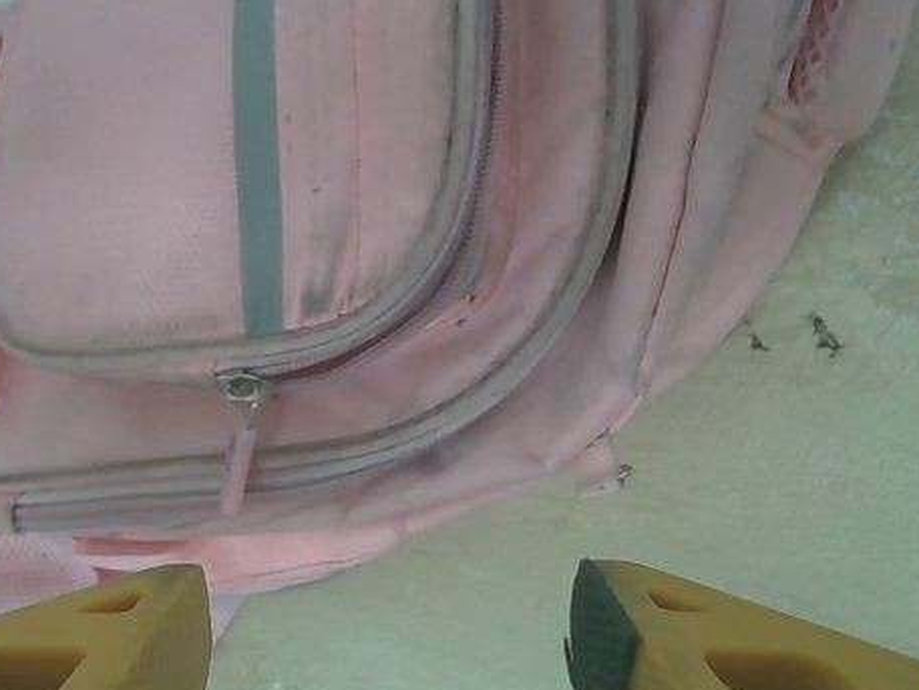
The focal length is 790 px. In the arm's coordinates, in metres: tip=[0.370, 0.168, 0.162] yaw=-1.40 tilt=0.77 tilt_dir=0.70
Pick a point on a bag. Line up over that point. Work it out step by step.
Bag: at (244, 202)
Where the gripper would land: (626, 515)
Error right in the picture: about -0.071 m
Error up in the picture: about 0.077 m
Picture right, in the arm's axes = (cos(yaw), sin(yaw)) = (cos(-1.40), sin(-1.40)) = (0.170, -0.985)
Picture up, in the arm's axes = (-sin(yaw), cos(yaw)) = (0.985, 0.170)
Move = error right * picture right + error up * picture up = -0.071 * (0.170, -0.985) + 0.077 * (0.985, 0.170) = (0.064, 0.083) m
Target = tip + move = (0.370, 0.168) + (0.064, 0.083) = (0.434, 0.251) m
Distance to move = sqrt(0.064^2 + 0.083^2) = 0.105 m
Lined up before moving (within 0.02 m)? 0.105 >= 0.02, so no
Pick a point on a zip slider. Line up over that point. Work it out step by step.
Zip slider: at (244, 389)
Where the gripper would land: (626, 515)
Error right in the picture: about -0.074 m
Error up in the picture: about 0.032 m
Picture right, in the arm's axes = (cos(yaw), sin(yaw)) = (cos(-1.40), sin(-1.40)) = (0.170, -0.985)
Picture up, in the arm's axes = (-sin(yaw), cos(yaw)) = (0.985, 0.170)
Move = error right * picture right + error up * picture up = -0.074 * (0.170, -0.985) + 0.032 * (0.985, 0.170) = (0.019, 0.078) m
Target = tip + move = (0.370, 0.168) + (0.019, 0.078) = (0.389, 0.246) m
Distance to move = sqrt(0.019^2 + 0.078^2) = 0.080 m
Lined up before moving (within 0.02 m)? 0.080 >= 0.02, so no
